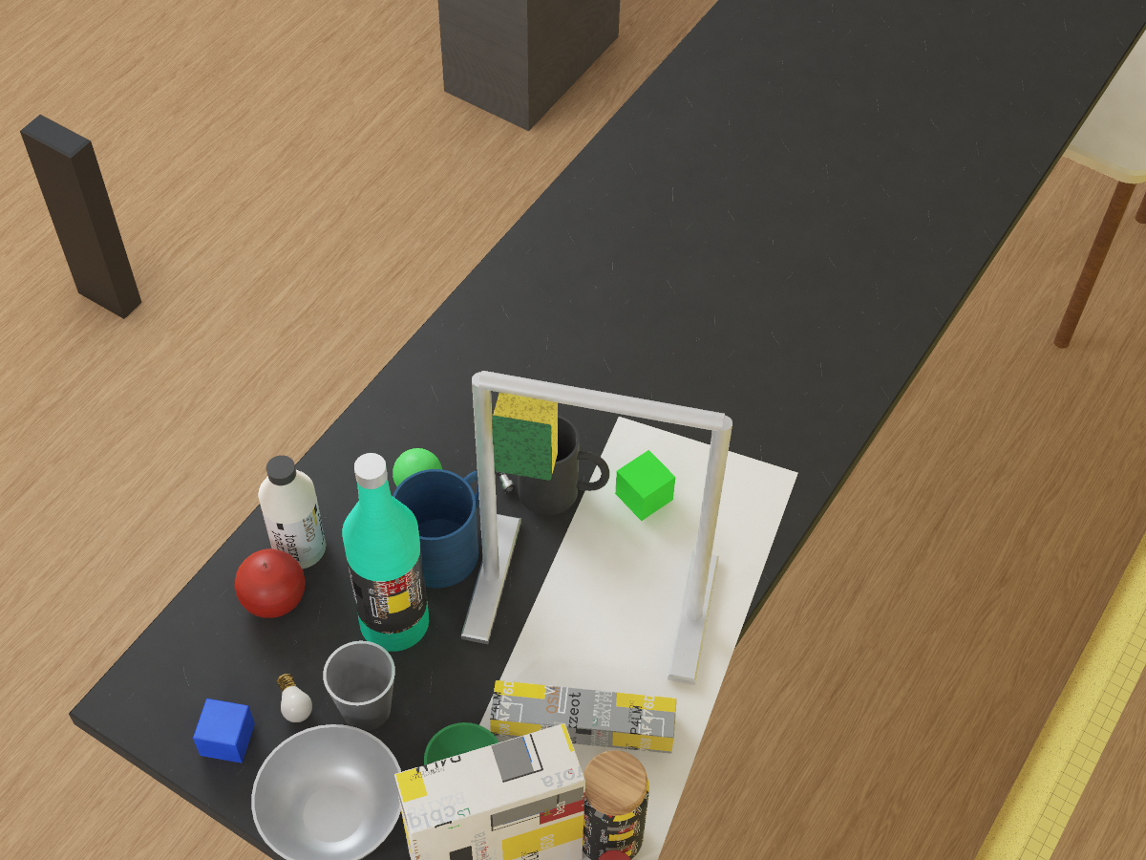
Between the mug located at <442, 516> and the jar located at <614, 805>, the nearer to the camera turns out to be the jar.
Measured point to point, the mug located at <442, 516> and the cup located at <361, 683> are 22 cm apart.
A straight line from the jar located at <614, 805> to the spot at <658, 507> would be 44 cm long.
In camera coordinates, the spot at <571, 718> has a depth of 167 cm.
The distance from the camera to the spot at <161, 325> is 301 cm.
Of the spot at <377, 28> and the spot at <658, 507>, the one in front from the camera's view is the spot at <658, 507>.
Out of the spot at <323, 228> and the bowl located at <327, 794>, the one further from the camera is the spot at <323, 228>.
